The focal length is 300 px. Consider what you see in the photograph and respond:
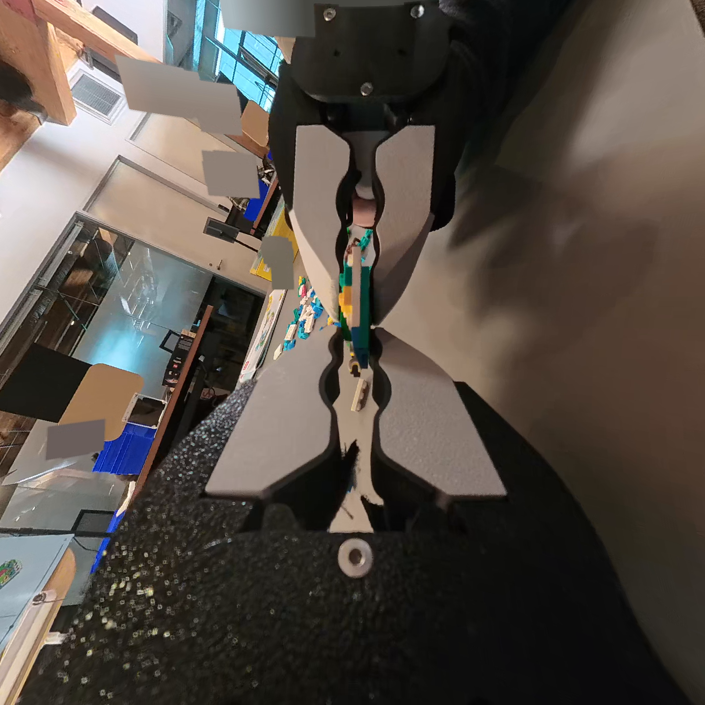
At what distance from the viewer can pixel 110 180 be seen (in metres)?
3.578

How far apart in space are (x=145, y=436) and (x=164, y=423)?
0.182 metres

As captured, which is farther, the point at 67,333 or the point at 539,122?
the point at 67,333

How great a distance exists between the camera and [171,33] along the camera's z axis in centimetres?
405.5

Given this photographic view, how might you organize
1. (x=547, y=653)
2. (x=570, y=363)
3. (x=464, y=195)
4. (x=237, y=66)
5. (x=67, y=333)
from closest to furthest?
(x=547, y=653), (x=570, y=363), (x=464, y=195), (x=67, y=333), (x=237, y=66)

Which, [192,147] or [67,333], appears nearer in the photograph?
[67,333]

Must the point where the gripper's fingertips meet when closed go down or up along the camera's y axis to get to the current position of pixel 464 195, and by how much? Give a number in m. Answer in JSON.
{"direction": "up", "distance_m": 0.096}

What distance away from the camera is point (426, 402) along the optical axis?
8.6cm

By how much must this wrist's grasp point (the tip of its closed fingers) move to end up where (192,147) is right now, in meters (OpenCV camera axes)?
(-2.261, -2.885, 4.038)

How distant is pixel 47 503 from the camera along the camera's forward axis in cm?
289.4

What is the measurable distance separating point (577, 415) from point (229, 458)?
0.361 feet

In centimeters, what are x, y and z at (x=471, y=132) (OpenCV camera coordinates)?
(8.7, -16.1, 21.7)

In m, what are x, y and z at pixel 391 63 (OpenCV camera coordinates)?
(0.017, -0.129, 0.132)

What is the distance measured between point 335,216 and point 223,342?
4.312m

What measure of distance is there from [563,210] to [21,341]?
174.58 inches

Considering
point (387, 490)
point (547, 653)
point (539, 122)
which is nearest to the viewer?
point (547, 653)

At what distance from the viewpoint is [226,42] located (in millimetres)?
4655

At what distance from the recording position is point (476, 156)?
0.662 ft

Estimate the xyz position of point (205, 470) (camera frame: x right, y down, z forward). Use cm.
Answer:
(-3.3, 2.7, 6.7)

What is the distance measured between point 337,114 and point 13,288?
438.4 centimetres

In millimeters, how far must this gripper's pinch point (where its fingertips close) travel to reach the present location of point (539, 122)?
157

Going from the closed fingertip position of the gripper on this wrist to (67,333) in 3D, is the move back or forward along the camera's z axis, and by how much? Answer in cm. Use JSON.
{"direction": "forward", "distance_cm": 299.2}

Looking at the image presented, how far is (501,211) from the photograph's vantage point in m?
0.165

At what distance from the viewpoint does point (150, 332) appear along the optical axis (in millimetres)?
3531

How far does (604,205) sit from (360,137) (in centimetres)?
11.6

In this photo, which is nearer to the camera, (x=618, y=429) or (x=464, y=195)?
(x=618, y=429)

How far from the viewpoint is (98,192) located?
137.39 inches
